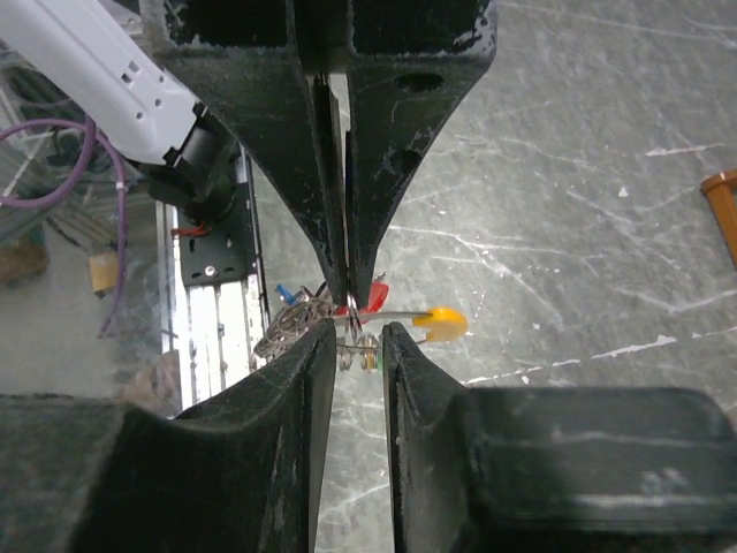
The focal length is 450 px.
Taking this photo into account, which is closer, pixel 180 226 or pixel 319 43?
pixel 319 43

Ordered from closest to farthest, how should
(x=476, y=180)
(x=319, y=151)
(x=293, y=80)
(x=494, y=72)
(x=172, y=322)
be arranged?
(x=293, y=80)
(x=319, y=151)
(x=172, y=322)
(x=476, y=180)
(x=494, y=72)

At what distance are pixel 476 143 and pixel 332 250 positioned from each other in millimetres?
466

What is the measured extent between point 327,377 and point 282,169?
0.055 meters

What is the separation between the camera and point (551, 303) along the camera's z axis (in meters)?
0.499

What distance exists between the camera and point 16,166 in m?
0.895

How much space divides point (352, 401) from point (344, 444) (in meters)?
0.042

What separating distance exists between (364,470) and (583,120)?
49.1 cm

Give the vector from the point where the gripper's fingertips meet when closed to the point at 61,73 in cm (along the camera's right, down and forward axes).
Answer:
(-20.7, -15.0, 14.8)

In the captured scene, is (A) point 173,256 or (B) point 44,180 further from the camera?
(B) point 44,180

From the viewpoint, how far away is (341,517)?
433 mm

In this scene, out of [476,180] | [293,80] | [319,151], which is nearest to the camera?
[293,80]

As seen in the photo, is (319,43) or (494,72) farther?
(494,72)

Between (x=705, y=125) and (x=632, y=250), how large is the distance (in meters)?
0.212

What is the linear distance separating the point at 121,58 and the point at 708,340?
61.5 centimetres

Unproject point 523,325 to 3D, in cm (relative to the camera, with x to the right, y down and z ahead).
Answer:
(15.9, 5.7, 49.1)

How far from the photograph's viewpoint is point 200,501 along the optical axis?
0.042 metres

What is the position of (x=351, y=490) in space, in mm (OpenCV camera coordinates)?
(-25, 212, 440)

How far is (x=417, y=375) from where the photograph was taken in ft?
0.309

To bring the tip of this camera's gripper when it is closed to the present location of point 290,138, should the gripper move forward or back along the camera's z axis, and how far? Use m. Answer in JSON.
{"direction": "back", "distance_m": 0.059}

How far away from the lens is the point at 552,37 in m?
0.606

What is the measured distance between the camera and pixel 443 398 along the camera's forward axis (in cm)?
8.1

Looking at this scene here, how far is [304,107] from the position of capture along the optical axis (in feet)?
0.261

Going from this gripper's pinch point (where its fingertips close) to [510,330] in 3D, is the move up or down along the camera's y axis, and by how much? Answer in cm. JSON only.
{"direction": "down", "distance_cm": 4.5}

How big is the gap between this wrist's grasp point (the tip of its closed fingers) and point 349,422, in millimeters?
337

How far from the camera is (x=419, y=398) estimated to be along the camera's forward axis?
0.266 feet

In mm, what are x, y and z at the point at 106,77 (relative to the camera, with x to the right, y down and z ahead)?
(-185, -133, 306)
